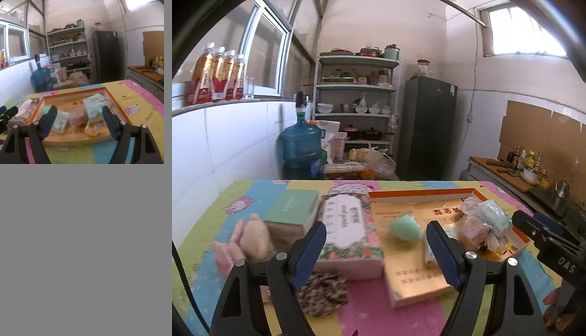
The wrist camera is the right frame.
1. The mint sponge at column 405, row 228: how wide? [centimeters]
about 4.2 cm
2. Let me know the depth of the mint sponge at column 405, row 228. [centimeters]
about 23.2 cm
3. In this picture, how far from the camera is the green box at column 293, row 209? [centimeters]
about 19.8 cm
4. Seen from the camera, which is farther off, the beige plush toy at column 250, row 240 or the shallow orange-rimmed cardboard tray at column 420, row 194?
the shallow orange-rimmed cardboard tray
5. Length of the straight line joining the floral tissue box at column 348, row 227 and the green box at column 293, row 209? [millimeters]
about 82 mm
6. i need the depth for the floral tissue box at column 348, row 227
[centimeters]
about 19.1 cm
